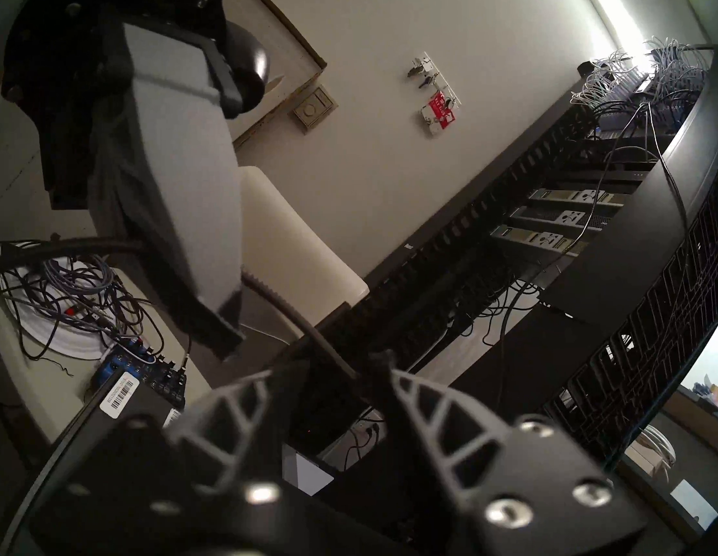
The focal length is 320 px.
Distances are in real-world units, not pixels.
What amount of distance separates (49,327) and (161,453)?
21.52 inches

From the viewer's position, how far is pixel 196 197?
0.070m

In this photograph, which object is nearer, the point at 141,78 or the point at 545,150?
the point at 141,78

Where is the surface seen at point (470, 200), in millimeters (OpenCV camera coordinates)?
(360, -249, 1012)

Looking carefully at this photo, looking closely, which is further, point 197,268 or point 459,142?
point 459,142

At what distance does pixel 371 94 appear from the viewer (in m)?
0.976

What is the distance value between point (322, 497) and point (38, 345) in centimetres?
51.8

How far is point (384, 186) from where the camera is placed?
1.070 metres

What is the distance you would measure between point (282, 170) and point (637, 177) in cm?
98.2

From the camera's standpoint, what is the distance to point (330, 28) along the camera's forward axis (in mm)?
890

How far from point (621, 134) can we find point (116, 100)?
119.5 centimetres

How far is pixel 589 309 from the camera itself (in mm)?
436

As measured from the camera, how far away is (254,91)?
0.141 m

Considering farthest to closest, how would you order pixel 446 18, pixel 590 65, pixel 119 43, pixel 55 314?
pixel 590 65, pixel 446 18, pixel 55 314, pixel 119 43

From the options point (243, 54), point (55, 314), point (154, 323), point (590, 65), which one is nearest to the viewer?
point (243, 54)

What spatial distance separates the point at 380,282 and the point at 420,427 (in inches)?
36.83

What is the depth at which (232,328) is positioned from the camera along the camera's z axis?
7.1cm

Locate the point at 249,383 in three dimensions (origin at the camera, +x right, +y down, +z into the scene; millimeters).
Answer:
(-32, 32, 91)

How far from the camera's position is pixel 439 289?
104.6cm

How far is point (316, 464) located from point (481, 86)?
4.654 ft

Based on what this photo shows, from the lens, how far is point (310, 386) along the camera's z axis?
1.038 m

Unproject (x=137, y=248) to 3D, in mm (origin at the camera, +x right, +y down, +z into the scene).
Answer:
(-53, -7, 69)

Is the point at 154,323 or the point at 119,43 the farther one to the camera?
the point at 154,323
